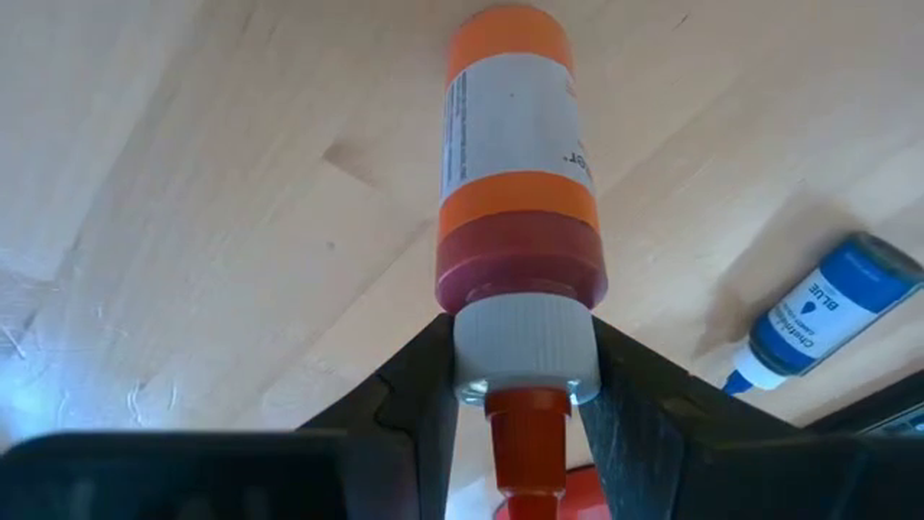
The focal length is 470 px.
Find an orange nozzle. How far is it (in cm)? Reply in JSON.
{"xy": [527, 412], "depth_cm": 8.0}
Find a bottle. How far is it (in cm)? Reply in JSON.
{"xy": [864, 279], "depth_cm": 21.7}
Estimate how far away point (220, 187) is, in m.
0.150
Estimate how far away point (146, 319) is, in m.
0.182
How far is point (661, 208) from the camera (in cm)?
19.5
